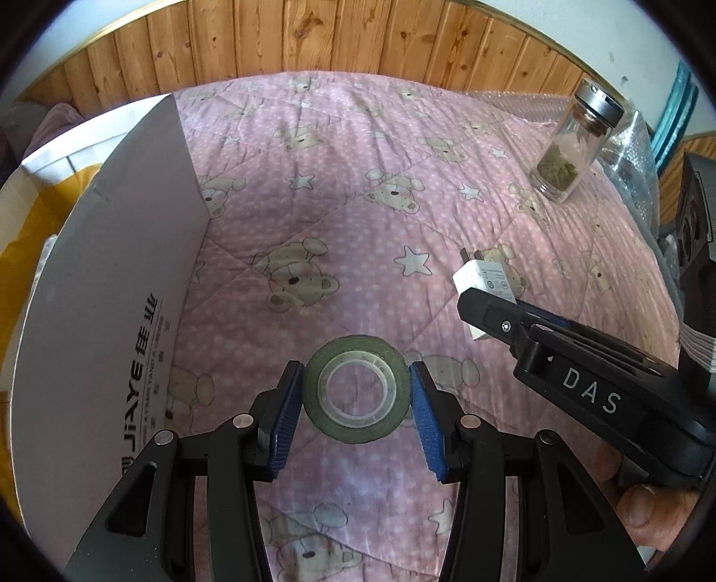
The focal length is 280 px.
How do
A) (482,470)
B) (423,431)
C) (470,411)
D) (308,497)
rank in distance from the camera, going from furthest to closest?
(470,411) > (308,497) > (423,431) > (482,470)

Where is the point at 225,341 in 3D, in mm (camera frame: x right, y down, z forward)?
(-84, 29, 165)

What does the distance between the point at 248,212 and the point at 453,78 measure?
50.1cm

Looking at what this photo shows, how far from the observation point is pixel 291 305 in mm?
182

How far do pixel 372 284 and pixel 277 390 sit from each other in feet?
0.384

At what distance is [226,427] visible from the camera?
7.2cm

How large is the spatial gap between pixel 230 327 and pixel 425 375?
12.8cm

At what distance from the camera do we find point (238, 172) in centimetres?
23.8

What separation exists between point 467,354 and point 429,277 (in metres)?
0.064

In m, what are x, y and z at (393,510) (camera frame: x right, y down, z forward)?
(0.024, 0.128, 0.128)

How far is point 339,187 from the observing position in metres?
0.238

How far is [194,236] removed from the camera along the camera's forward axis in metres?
0.181

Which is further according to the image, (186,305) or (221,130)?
(221,130)

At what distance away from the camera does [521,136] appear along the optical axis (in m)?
0.374

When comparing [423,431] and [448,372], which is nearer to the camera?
[423,431]

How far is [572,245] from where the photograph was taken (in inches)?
10.11

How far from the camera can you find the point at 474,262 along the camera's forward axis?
147mm

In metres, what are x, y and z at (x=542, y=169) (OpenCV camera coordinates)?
(0.262, -0.178, 0.288)

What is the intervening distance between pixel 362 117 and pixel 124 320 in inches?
13.64

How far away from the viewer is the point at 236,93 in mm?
333

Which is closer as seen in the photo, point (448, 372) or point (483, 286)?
point (483, 286)

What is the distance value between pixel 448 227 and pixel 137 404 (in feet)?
0.864

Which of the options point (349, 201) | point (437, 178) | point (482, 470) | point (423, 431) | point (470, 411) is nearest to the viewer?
point (482, 470)
